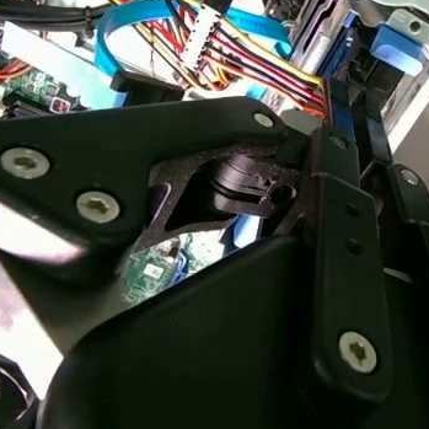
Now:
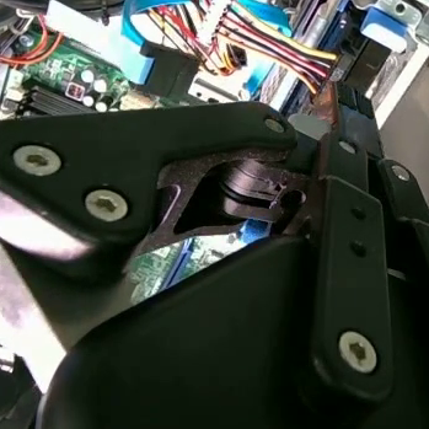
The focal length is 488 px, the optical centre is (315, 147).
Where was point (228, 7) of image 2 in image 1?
[215, 26]
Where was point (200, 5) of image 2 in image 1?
[185, 23]
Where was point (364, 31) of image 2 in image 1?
[374, 52]
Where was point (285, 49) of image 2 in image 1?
[281, 74]
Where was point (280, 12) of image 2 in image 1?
[278, 26]
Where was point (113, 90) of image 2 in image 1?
hidden
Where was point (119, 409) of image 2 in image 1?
on the gripper
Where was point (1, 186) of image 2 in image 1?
on the gripper
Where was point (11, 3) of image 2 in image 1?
out of view
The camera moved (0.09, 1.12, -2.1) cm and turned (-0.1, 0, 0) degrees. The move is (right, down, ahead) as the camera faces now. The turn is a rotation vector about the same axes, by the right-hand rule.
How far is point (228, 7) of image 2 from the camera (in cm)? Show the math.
Match in image 1: (215, 26)
Lens distortion: small
Corrected for the turn = (215, 26) rotated by (0.1, 0, 0) degrees = (215, 25)
Disparity in y = 25 - 7 = 18 px
Pixels from centre = 25 - 147 = -122 px
Depth = (focal length * move down - pixels from centre * move ahead) / disparity = (488 * 1.12 - (-122) * (-2.1)) / 18 = (546.56 - 256.2) / 18 = 290.36 / 18 = 16.1 cm
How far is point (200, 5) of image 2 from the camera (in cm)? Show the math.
Match in image 1: (185, 23)
Lens distortion: small
Corrected for the turn = (185, 23) rotated by (0.1, 0, 0) degrees = (185, 22)
Disparity in y = 22 - 5 = 17 px
Pixels from centre = 22 - 147 = -125 px
Depth = (focal length * move down - pixels from centre * move ahead) / disparity = (488 * 1.12 - (-125) * (-2.1)) / 17 = (546.56 - 262.5) / 17 = 284.06 / 17 = 16.7 cm
